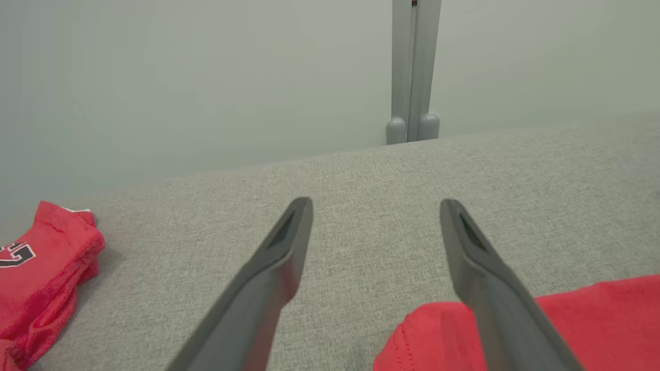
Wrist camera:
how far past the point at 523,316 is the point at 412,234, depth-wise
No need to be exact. by 6 inches
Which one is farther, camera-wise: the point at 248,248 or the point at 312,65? The point at 312,65 is farther.
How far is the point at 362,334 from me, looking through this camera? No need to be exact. The camera is 7 inches from the point at 362,334.
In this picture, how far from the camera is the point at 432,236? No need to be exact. The point at 432,236 sits about 9 inches away.
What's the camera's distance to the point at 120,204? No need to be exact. Estimated at 12 inches.
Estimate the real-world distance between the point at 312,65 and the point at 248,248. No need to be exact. Somewhere around 15 inches.
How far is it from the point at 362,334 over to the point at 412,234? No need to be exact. approx 3 inches
